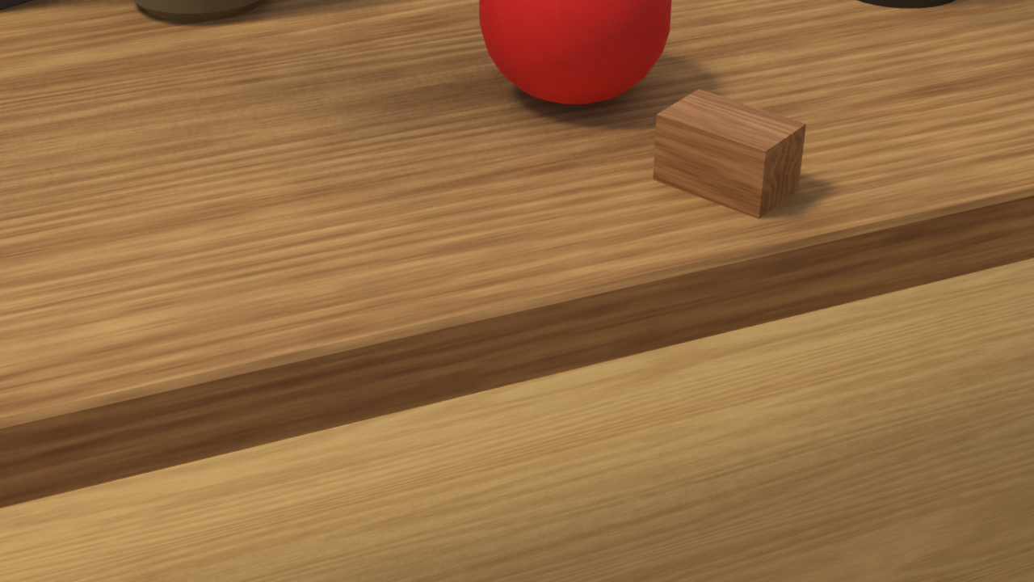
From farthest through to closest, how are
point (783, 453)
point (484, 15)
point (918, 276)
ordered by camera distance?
point (783, 453) → point (484, 15) → point (918, 276)

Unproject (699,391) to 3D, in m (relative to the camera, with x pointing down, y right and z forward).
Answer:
(0.114, 0.207, 1.662)

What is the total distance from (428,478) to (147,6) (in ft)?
3.202

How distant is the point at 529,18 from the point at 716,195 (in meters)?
0.093

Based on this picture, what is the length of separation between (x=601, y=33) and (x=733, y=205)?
0.079 metres

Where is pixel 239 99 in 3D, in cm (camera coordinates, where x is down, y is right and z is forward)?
(-7.3, -10.6, 55.5)

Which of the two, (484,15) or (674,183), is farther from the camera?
(484,15)

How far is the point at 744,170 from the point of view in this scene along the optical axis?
1.554 feet

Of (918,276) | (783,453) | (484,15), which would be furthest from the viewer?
(783,453)

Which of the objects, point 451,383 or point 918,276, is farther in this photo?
point 918,276

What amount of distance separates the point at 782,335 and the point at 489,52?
4.161 feet

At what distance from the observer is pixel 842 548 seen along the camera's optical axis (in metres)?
1.446

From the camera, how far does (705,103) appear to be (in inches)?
19.47

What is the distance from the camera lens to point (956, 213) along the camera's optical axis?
48.6 centimetres

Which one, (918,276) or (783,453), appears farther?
(783,453)

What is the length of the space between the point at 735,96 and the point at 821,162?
0.059 metres

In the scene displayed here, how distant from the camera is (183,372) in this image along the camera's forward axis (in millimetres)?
408

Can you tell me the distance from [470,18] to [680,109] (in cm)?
16.0

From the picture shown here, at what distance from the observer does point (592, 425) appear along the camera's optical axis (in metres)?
1.611

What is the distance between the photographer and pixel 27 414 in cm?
39.3

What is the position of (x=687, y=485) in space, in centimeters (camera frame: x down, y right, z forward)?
(20.3, 17.8, 152.6)

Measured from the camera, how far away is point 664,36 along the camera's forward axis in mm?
531

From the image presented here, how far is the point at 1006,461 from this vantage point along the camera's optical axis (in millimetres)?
1558
